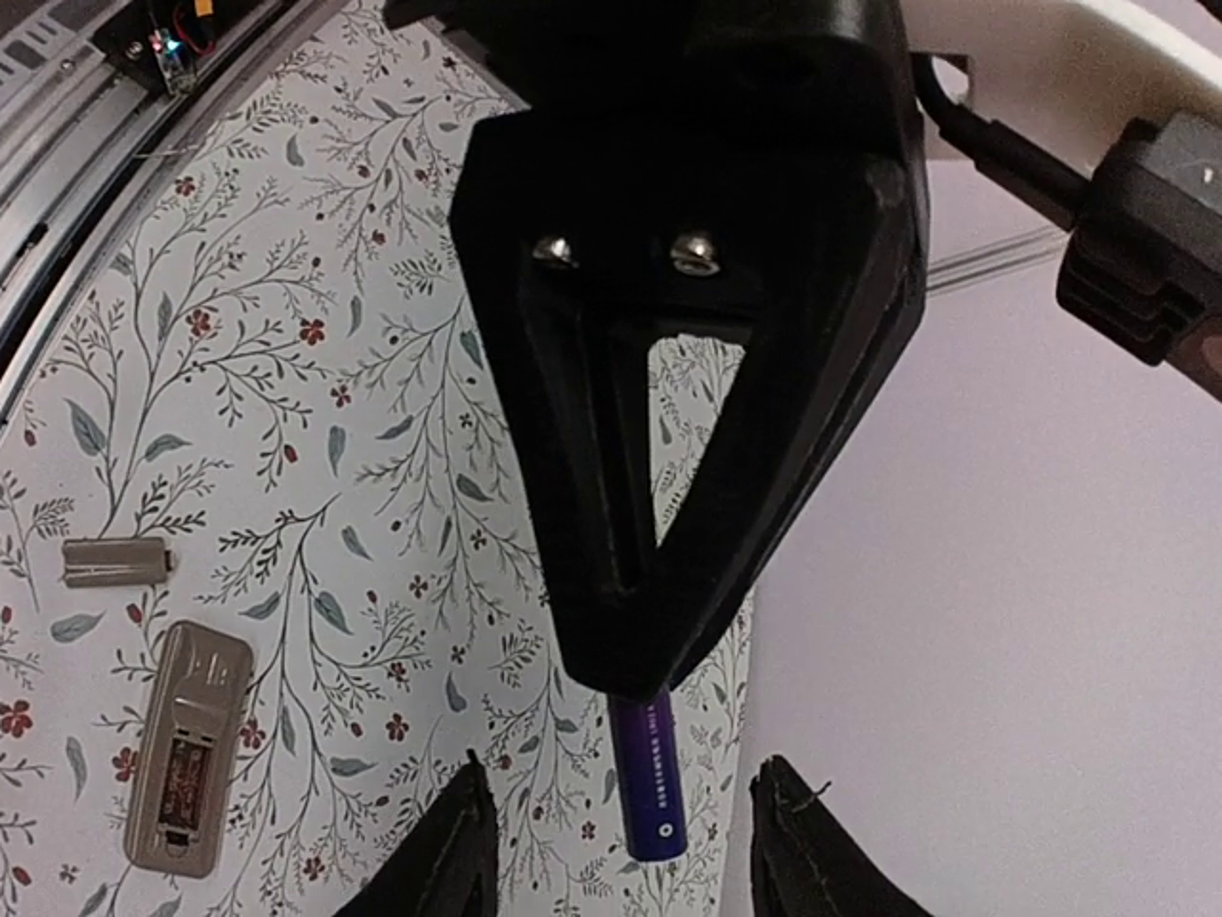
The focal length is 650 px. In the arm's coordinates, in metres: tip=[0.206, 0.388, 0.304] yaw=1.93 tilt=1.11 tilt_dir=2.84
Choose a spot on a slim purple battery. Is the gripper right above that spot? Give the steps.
Slim purple battery: pixel (642, 726)
Spot straight below the gripper: (622, 787)
Error right in the picture ~ 0.001 m
Error up in the picture ~ 0.010 m
Picture right, in the arm's axes = (cos(yaw), sin(yaw)) = (cos(1.93), sin(1.93)) = (-0.352, 0.936)
Picture up, in the arm's axes = (-sin(yaw), cos(yaw)) = (-0.936, -0.352)
Move = error right * picture right + error up * picture up = 0.001 * (-0.352, 0.936) + 0.010 * (-0.936, -0.352) = (-0.010, -0.003) m
Goal = tip + move = (0.206, 0.388) + (-0.010, -0.003) = (0.196, 0.385) m
Length of the move = sqrt((-0.010)**2 + (-0.003)**2) = 0.010 m
Lined up (within 0.02 m)? 0.010 < 0.02, so yes
